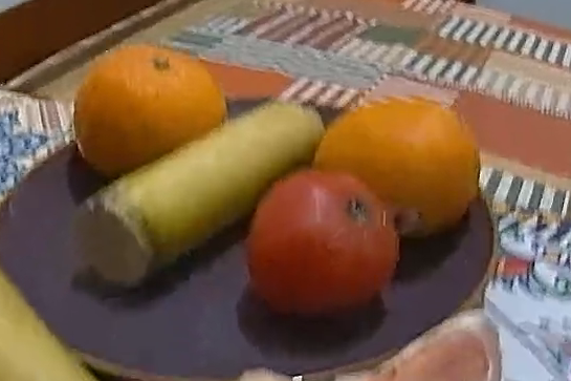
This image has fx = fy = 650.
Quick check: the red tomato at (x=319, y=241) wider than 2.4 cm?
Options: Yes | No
Yes
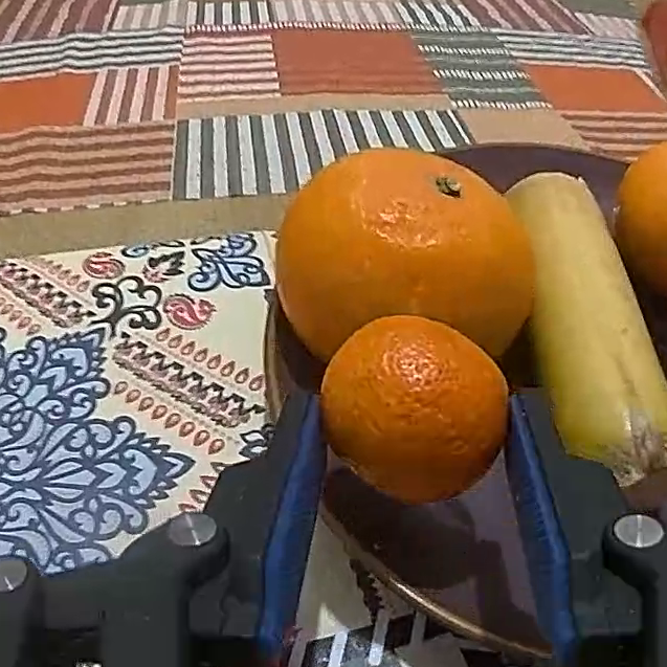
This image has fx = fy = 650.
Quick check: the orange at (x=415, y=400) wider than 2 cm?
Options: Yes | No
Yes
